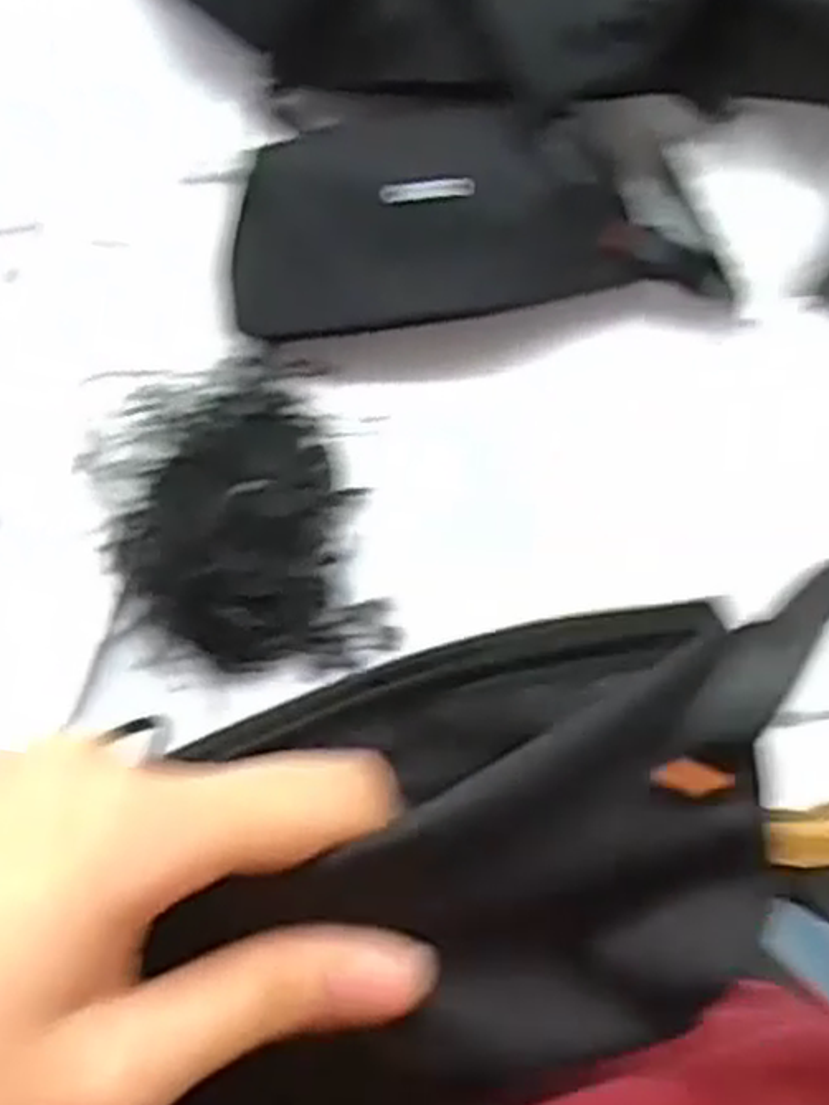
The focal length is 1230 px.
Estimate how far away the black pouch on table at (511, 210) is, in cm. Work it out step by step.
Endpoints: (227, 280), (708, 232)
True size ~ 21.1 cm
Size in the image = sqrt((708 - 227)**2 + (280 - 232)**2) = 483 px
Distance from the camera = focal length * true size / size in the image = 1230 * 21.1 / 483 = 53.7 cm
